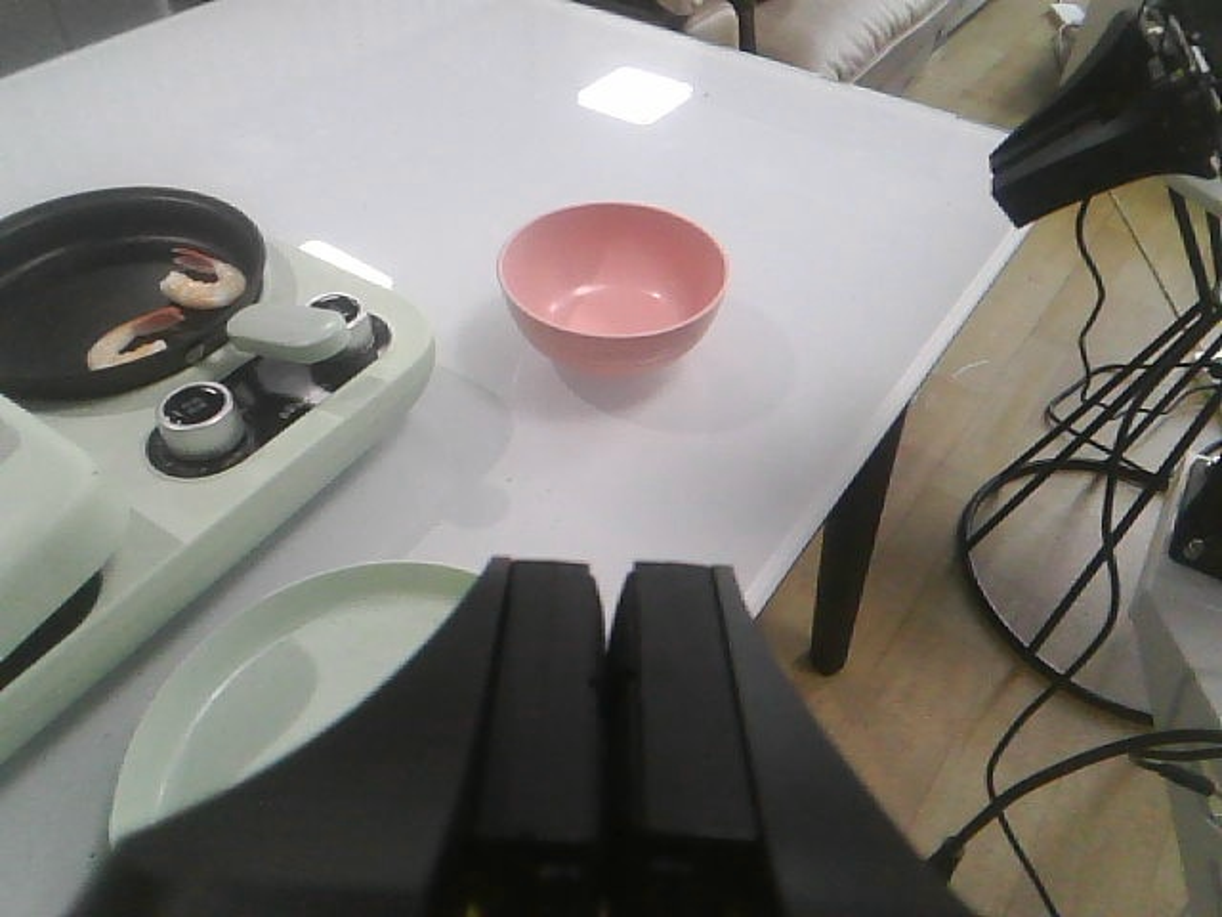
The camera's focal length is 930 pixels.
will need to grip the pink bowl, how wide is it
No need to be exact. Reply in plain English.
The pink bowl: about 129 mm.

Let me know the depth of the pink bowl. No need to be exact. Reply in plain English.
Maybe 592 mm.

